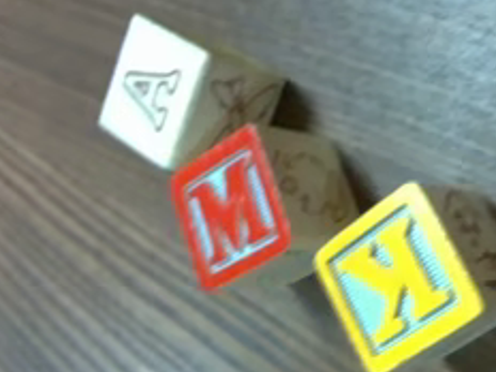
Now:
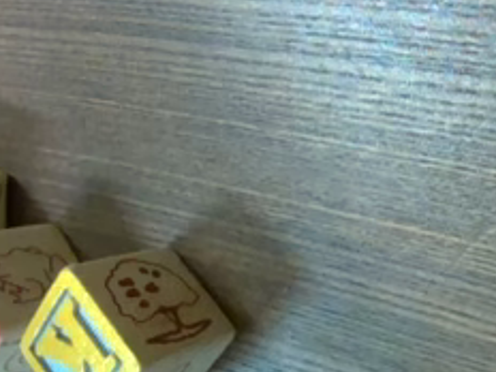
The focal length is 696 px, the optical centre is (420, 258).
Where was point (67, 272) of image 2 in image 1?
[411, 187]
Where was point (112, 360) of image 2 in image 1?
[443, 295]
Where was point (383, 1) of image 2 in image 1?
out of view
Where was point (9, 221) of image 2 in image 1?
[272, 128]
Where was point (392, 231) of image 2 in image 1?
out of view
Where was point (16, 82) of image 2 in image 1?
out of view
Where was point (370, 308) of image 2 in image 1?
out of view
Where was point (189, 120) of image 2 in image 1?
out of view
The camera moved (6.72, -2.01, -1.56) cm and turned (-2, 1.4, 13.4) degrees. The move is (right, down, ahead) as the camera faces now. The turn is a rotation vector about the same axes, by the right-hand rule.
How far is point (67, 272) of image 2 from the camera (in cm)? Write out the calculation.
Same point in image 1: (411, 187)
Lens distortion: small
Corrected for the turn = (411, 187) rotated by (2, -1.4, -13.4) degrees = (375, 169)
Disparity in x = 375 − 67 = 308 px
Pixels from centre = 375 − 420 = -45 px
Depth = (focal length × move right − pixels from centre × move ahead) / disparity = (696 × 6.72 − (-45) × (-1.56)) / 308 = (4677.12 − 70.2) / 308 = 4606.92 / 308 = 15.0 cm
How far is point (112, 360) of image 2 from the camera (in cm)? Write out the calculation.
Same point in image 1: (443, 295)
Lens distortion: small
Corrected for the turn = (443, 295) rotated by (2, -1.4, -13.4) degrees = (431, 267)
Disparity in x = 431 − 112 = 319 px
Pixels from centre = 431 − 420 = 11 px
Depth = (focal length × move right − pixels from centre × move ahead) / disparity = (696 × 6.72 − 11 × (-1.56)) / 319 = (4677.12 − (-17.16)) / 319 = 4694.28 / 319 = 14.7 cm
